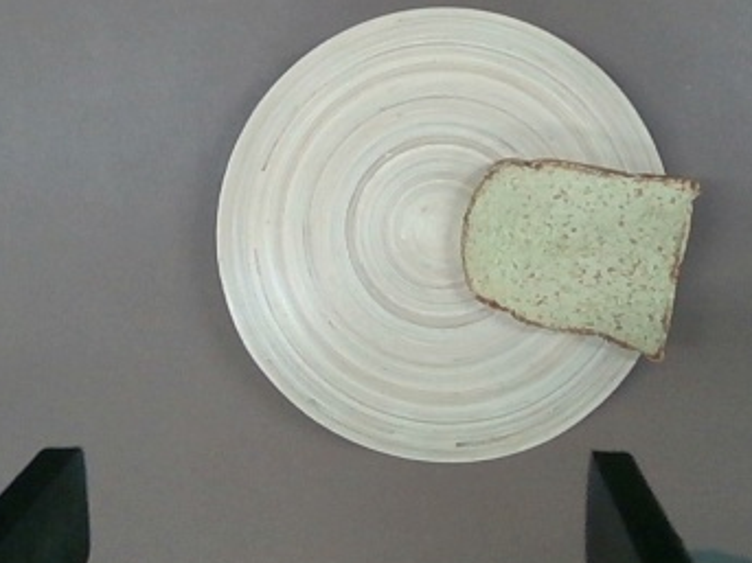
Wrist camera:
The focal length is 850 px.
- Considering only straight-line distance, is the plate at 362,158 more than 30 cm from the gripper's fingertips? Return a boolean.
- True
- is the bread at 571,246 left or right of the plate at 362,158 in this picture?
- Right.
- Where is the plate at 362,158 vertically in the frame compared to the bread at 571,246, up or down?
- Up.
